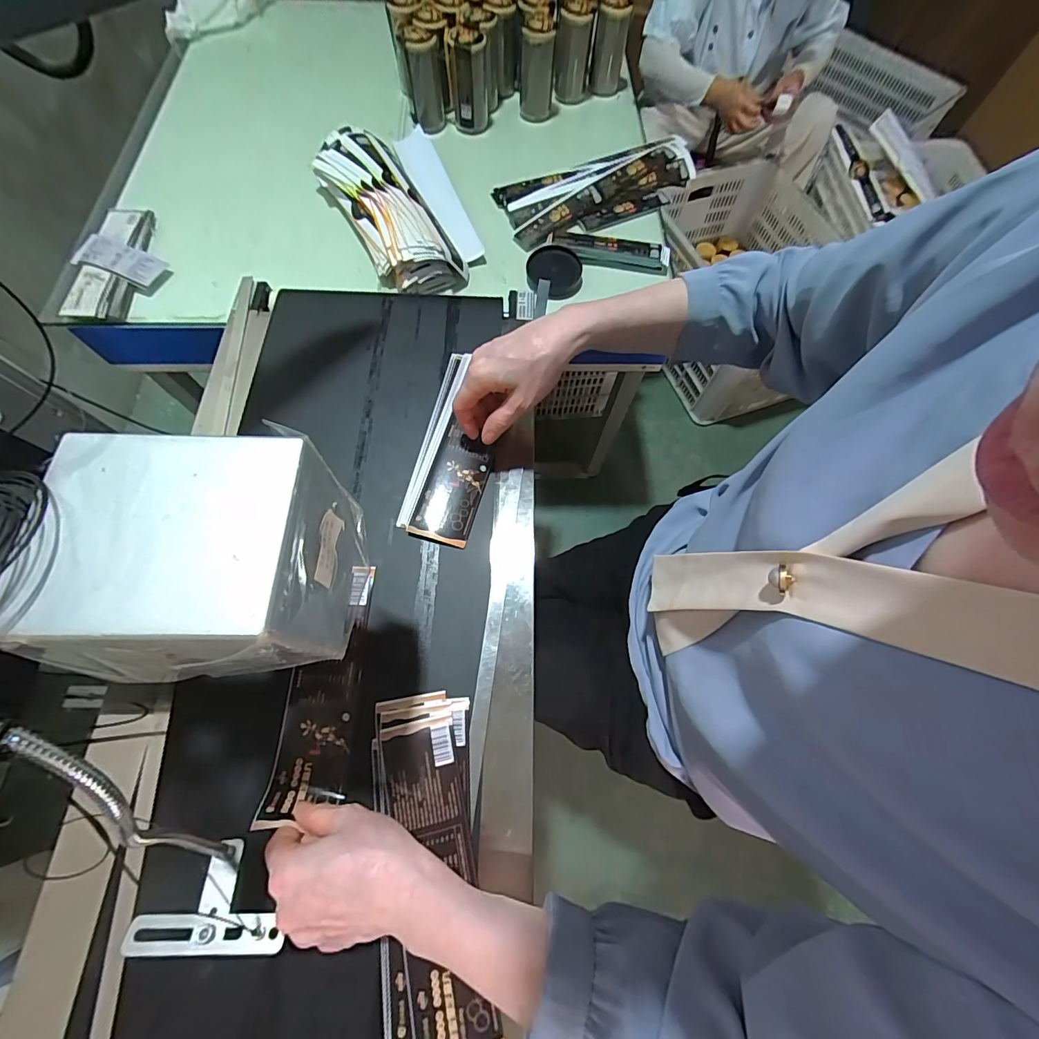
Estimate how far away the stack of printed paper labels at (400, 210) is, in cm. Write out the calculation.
Edge pixels: (333, 130), (438, 293)
Real span ≈ 32.5 cm
Span in the image = sqrt((438 - 333)^2 + (293 - 130)^2) = 194 px
Focal length ≈ 440 px
Depth = focal length * real span / span in the image = 440 * 32.5 / 194 = 73.7 cm
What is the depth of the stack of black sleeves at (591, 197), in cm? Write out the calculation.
Edge pixels: (510, 222), (687, 148)
Real span ≈ 36.1 cm
Span in the image = sqrt((687 - 510)^2 + (222 - 148)^2) = 192 px
Depth = focal length * real span / span in the image = 440 * 36.1 / 192 = 82.7 cm
